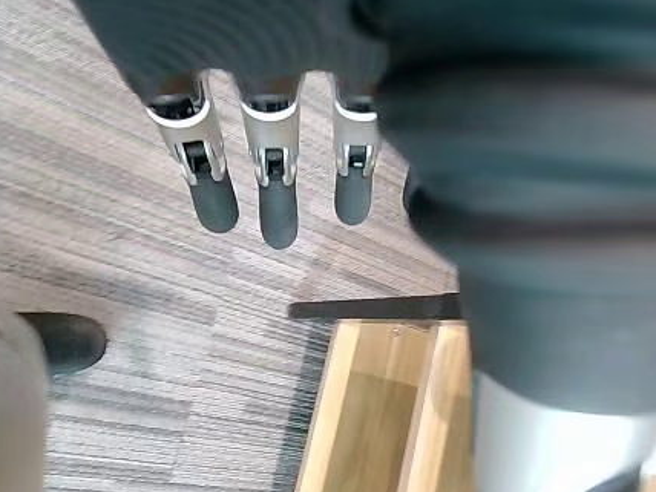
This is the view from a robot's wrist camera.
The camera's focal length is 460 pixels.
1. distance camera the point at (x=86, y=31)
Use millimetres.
538 millimetres
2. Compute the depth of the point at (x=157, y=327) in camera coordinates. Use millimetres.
538 millimetres
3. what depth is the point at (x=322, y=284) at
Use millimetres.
673 millimetres
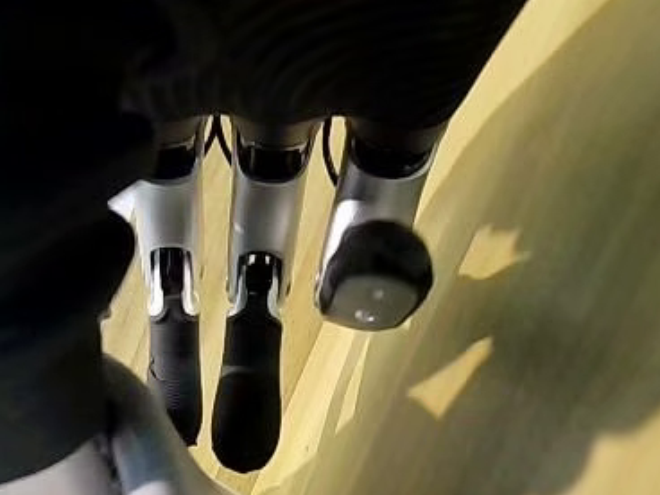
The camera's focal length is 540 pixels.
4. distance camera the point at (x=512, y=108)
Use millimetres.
126 millimetres
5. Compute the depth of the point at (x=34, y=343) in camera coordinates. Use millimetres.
50 millimetres
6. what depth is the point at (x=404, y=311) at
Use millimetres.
114 millimetres
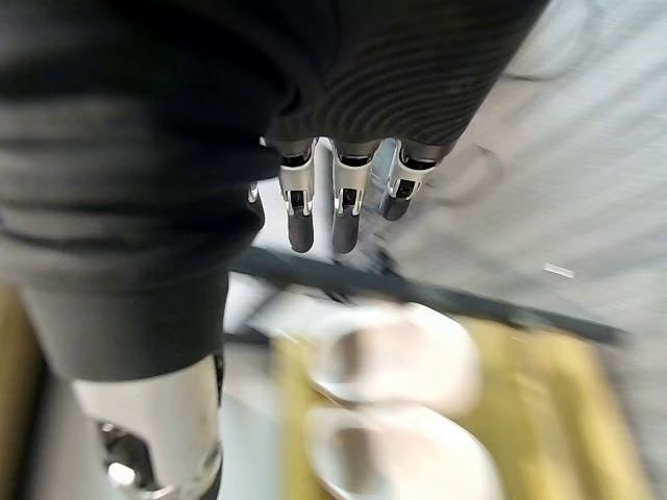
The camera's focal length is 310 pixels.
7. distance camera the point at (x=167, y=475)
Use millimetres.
63 millimetres
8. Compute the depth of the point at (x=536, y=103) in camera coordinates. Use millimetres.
694 millimetres
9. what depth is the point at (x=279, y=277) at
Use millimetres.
260 millimetres
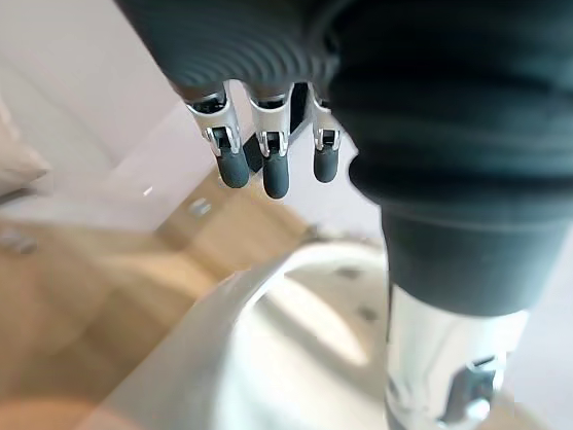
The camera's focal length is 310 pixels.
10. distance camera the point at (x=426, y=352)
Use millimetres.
76 millimetres
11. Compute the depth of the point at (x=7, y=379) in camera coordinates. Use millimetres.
91 millimetres
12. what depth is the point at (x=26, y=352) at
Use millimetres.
144 millimetres
